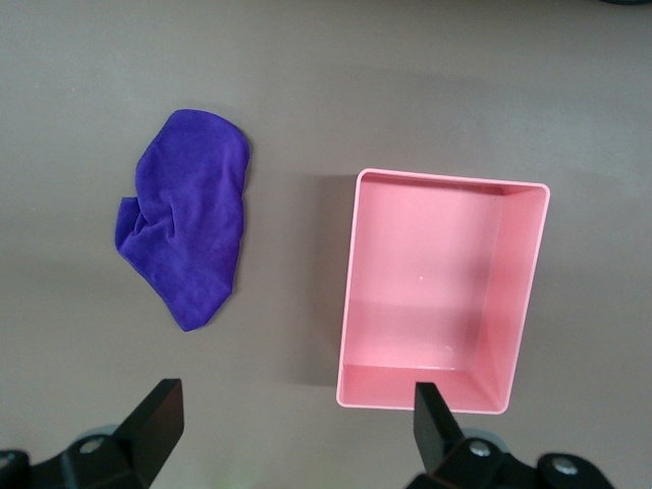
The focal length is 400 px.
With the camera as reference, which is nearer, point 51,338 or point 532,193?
point 532,193

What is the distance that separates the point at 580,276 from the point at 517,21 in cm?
38.8

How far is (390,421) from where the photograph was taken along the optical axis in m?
0.655

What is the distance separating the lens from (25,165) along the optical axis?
1.814ft

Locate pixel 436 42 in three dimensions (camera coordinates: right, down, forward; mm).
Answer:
(148, -279, 536)

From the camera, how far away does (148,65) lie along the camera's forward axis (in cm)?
53.1

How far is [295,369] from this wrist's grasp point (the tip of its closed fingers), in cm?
48.9

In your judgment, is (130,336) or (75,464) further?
(130,336)

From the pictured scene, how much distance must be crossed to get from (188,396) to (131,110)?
44.5cm

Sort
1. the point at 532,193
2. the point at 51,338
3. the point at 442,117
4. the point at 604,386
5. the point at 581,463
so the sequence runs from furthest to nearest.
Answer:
the point at 604,386, the point at 51,338, the point at 442,117, the point at 532,193, the point at 581,463

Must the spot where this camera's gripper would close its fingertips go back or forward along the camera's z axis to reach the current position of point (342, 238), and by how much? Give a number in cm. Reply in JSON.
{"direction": "forward", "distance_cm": 42.4}

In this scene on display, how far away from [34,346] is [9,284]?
10.4 centimetres

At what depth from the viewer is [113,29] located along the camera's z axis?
20.48 inches

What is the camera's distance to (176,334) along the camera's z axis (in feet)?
2.016

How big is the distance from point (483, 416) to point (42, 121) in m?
0.810

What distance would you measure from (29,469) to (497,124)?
0.606 m

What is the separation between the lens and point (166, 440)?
0.135 m

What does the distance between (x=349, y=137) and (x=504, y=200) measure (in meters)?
0.246

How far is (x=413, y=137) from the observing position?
1.841ft

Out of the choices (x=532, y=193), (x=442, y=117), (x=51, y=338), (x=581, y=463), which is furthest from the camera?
(x=51, y=338)

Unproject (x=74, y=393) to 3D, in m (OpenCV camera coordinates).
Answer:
(-0.409, 0.238, 0.629)

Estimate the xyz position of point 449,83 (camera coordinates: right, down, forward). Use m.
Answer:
(0.169, -0.228, 0.548)

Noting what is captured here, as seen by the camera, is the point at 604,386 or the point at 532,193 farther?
the point at 604,386

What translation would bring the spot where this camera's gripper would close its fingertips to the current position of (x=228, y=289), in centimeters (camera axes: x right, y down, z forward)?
(-13.7, 0.5, 42.0)

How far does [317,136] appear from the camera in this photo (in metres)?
0.557

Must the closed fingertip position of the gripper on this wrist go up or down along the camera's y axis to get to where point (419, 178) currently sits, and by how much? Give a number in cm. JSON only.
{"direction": "up", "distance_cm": 15.4}

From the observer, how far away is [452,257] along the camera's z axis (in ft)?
1.953
